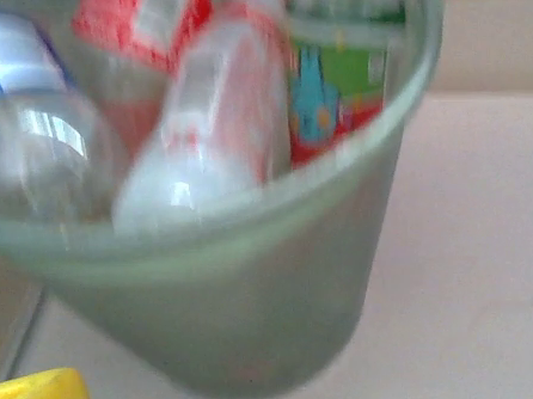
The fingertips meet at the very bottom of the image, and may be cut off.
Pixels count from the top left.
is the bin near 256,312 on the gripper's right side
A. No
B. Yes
A.
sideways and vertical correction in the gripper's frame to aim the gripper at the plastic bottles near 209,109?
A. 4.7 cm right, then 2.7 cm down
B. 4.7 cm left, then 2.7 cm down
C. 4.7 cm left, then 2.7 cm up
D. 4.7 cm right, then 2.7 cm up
C.
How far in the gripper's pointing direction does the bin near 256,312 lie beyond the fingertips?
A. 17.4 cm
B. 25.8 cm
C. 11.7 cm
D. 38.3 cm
C.
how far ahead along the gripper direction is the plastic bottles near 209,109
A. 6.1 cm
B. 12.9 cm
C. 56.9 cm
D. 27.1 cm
B.
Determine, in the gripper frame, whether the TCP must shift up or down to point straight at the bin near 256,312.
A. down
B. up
A.
